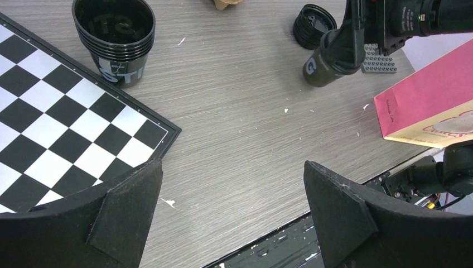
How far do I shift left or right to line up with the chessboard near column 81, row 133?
Left: 204 millimetres
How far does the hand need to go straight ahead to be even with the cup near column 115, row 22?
251 millimetres
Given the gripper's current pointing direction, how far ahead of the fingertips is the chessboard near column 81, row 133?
124 millimetres
